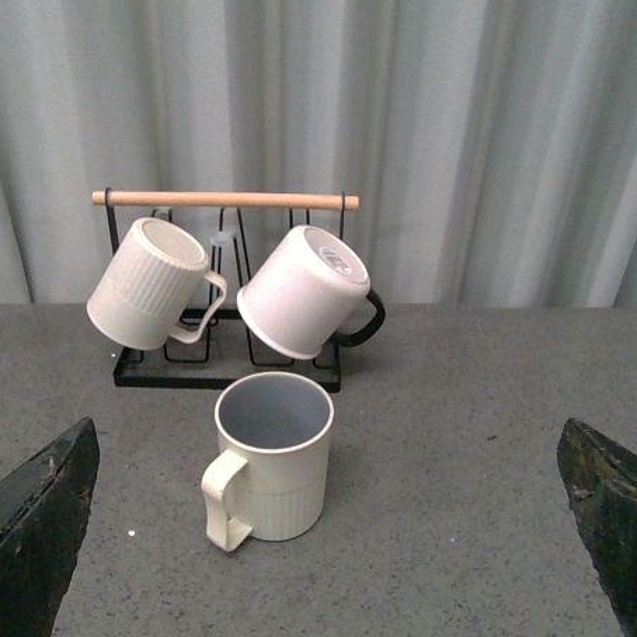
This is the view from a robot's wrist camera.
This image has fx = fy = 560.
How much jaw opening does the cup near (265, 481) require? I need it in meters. 0.078m
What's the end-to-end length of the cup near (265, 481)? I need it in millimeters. 120mm
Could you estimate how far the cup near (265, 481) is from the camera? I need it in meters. 0.369m
